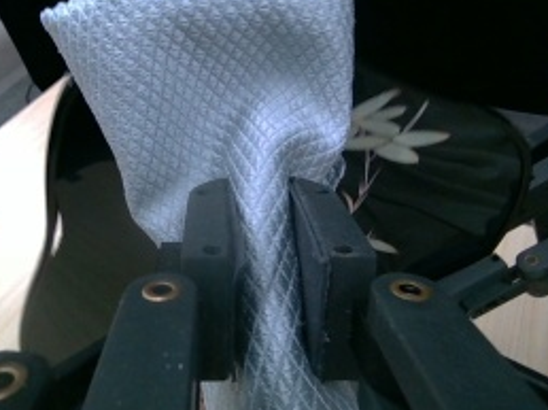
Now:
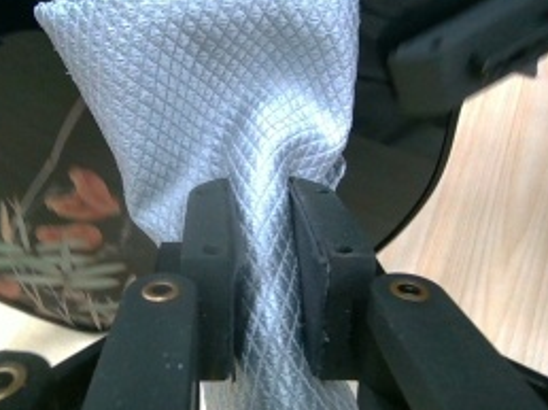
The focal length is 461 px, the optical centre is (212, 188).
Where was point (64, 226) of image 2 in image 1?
hidden
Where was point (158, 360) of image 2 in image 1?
on the gripper
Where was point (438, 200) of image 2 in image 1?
hidden
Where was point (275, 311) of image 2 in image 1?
moved
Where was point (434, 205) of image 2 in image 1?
hidden
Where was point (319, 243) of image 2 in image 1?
on the gripper
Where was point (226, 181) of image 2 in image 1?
moved
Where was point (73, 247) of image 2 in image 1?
out of view
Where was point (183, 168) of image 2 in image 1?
moved
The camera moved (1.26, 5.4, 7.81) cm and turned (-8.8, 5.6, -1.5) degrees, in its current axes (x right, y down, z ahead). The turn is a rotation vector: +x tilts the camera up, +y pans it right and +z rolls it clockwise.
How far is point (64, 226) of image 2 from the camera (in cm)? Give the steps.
Match in image 1: hidden, so can't triangulate
Estimated depth ≈ 15.5 cm
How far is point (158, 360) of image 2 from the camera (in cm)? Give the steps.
Match in image 1: it moves with the camera, so can't triangulate
Estimated depth ≈ 5.6 cm
